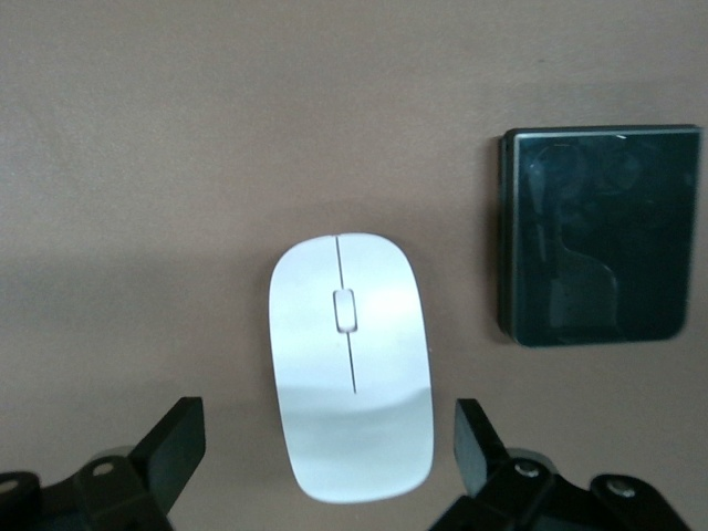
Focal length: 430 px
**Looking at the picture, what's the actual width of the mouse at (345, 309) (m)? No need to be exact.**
approximately 0.05 m

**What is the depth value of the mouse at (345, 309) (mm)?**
approximately 151 mm

